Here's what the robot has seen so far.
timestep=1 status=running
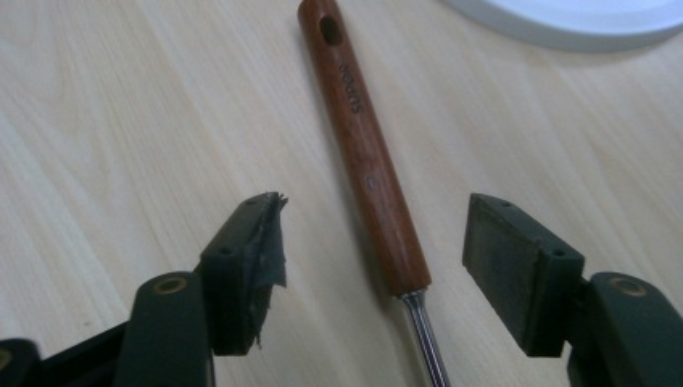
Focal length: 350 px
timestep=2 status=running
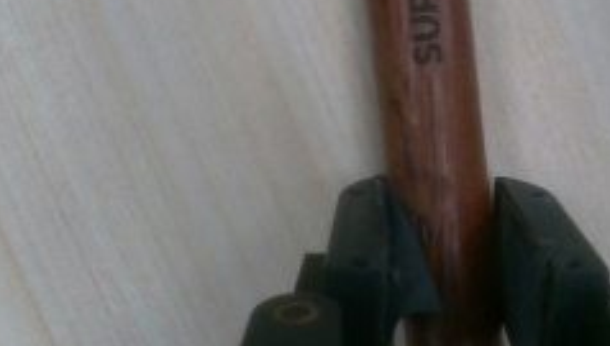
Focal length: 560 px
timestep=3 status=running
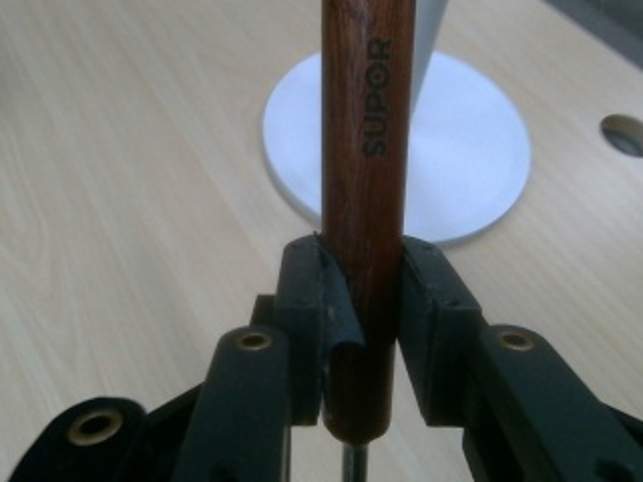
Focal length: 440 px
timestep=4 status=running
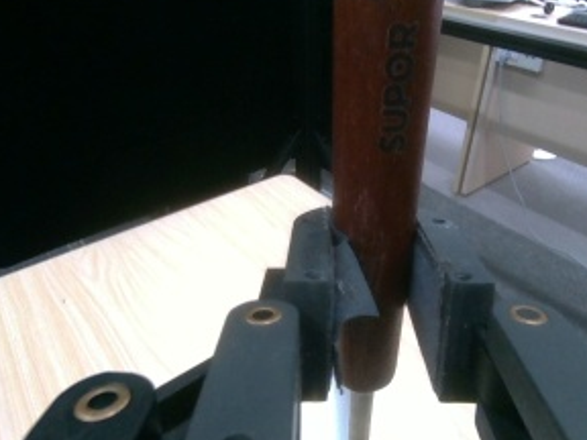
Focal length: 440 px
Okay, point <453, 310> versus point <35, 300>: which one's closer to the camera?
point <453, 310>

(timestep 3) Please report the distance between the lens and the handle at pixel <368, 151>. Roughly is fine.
9 cm

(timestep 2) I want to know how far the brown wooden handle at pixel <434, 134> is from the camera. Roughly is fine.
8 cm

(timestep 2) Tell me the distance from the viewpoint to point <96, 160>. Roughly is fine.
12 cm

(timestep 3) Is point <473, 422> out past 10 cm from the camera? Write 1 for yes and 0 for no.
0

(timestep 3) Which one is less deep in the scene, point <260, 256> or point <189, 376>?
point <189, 376>

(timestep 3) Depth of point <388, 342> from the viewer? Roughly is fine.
10 cm

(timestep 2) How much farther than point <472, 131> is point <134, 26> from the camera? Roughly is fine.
3 cm

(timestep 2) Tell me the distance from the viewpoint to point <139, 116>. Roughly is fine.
12 cm

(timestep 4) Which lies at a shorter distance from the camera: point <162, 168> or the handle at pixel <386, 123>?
the handle at pixel <386, 123>

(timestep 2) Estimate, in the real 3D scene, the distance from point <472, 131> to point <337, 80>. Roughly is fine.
4 cm

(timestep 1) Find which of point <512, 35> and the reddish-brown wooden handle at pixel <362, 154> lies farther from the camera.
point <512, 35>

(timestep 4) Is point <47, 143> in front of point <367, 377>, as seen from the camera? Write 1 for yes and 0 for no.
0

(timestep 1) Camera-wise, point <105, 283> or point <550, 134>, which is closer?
point <105, 283>

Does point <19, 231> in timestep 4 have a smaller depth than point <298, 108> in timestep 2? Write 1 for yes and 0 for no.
0

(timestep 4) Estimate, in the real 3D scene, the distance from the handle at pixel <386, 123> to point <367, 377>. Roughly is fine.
7 cm

